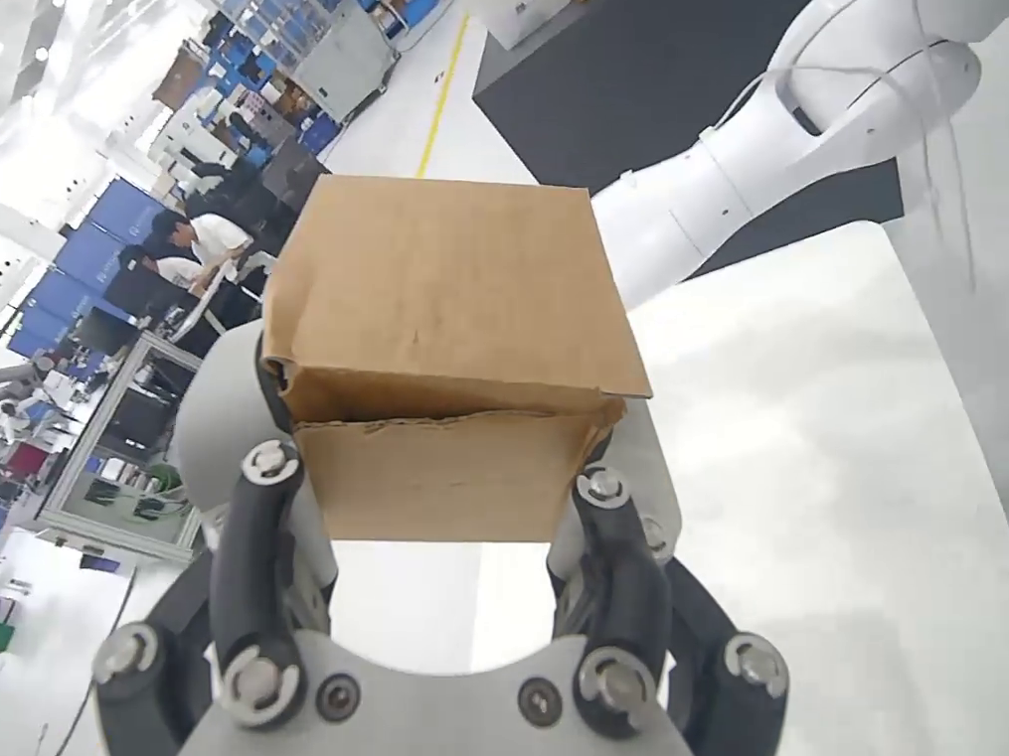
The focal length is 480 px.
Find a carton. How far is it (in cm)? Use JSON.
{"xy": [446, 285], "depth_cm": 11.6}
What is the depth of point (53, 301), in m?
5.097
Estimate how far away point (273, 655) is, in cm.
6.2
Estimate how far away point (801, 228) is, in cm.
119.4
